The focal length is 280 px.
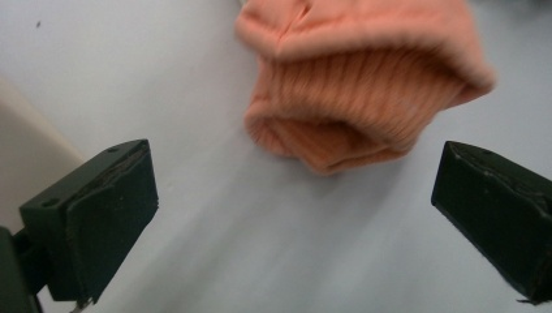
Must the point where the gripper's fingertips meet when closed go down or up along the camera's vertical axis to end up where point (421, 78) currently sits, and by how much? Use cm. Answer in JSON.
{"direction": "up", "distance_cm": 3.0}

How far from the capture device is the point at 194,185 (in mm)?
144

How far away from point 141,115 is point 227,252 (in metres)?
0.088

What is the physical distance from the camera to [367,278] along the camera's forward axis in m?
0.136

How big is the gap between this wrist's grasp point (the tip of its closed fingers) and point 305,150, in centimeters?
2.4

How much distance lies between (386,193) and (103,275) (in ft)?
0.448

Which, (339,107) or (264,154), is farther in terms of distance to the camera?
(264,154)

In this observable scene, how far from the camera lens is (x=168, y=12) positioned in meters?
0.188

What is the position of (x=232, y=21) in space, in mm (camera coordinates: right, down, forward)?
(-30, -92, 192)

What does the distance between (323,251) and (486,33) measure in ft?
0.729

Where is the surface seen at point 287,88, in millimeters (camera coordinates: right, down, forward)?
(4, -27, 111)

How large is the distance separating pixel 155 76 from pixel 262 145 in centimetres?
7.8

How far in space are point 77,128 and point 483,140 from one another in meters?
0.241

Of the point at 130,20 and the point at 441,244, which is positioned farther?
the point at 130,20

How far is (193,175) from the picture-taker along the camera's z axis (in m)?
0.146

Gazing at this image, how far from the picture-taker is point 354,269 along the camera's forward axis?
0.451 ft

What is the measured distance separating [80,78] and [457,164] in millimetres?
187

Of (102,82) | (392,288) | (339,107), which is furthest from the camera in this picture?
(102,82)

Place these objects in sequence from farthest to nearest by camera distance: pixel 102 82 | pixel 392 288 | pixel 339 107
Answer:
pixel 102 82 → pixel 392 288 → pixel 339 107

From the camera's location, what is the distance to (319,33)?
9.5cm

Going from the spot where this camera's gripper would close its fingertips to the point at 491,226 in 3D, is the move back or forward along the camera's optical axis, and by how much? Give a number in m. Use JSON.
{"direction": "back", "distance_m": 0.049}

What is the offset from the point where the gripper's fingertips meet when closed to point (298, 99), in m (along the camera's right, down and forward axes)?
(-0.001, -0.024, -0.001)

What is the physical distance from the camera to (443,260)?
5.69 inches

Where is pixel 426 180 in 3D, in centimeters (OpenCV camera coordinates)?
(8.7, 1.4, 16.2)

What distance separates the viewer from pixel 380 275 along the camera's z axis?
0.451ft

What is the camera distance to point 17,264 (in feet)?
0.159
